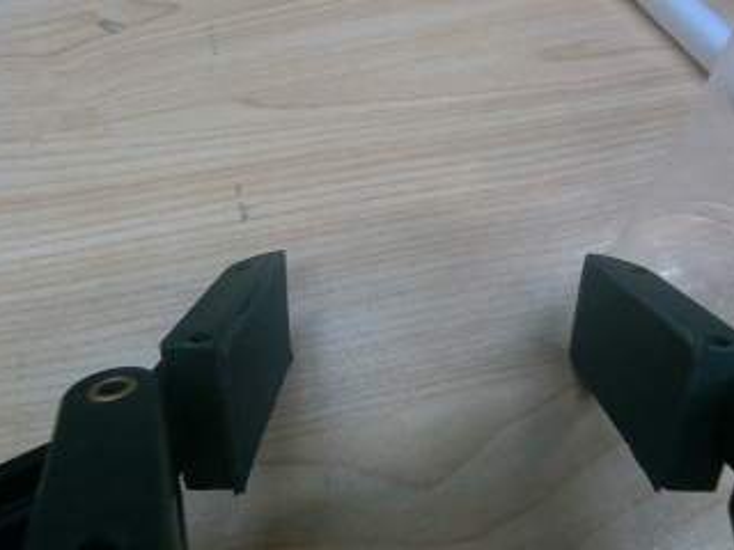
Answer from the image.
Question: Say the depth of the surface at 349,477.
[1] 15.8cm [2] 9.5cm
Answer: 2

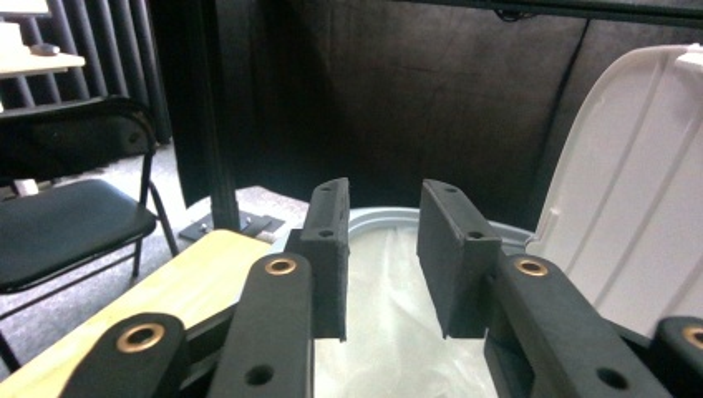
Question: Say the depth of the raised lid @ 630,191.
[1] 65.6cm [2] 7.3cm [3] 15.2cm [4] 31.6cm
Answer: 3

